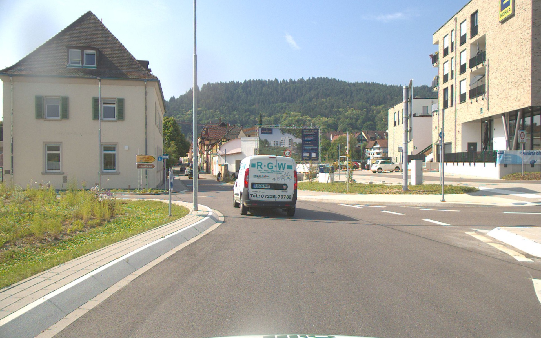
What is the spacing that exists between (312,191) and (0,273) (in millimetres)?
20455

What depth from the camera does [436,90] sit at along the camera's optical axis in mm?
60566

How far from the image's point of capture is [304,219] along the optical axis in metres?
13.7

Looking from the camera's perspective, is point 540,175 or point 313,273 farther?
point 540,175

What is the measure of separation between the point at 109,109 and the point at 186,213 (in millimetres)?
33054

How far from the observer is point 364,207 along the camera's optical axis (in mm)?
18587

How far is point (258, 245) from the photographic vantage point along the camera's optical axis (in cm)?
875

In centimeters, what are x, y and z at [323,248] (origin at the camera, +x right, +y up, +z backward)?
(91, -148, -855)

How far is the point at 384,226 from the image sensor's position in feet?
41.6

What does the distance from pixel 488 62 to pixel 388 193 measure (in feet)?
87.1

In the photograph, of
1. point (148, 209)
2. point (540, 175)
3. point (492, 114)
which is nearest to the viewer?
point (148, 209)

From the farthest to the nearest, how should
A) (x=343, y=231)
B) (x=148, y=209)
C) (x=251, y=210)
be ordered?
(x=148, y=209), (x=251, y=210), (x=343, y=231)

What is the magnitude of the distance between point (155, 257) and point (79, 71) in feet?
109

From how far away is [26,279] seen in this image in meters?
5.43

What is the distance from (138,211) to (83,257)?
31.6 feet

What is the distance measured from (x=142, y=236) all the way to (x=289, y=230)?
392 cm

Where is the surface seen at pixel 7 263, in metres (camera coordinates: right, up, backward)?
(-4.12, -1.43, -7.01)

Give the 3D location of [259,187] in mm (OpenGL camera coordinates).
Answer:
(-459, -602, -13755)

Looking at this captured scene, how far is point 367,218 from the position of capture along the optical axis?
14.9 metres

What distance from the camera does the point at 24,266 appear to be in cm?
669

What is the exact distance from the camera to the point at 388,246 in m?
9.20

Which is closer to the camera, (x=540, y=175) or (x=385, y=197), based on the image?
(x=385, y=197)

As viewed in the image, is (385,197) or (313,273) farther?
(385,197)
